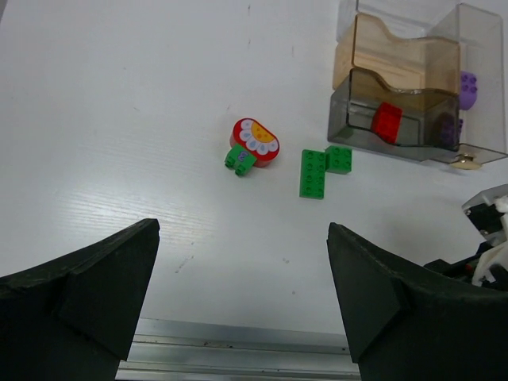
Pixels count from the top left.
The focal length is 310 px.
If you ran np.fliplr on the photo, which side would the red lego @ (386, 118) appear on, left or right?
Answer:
Left.
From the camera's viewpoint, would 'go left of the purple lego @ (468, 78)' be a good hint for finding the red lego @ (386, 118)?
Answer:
Yes.
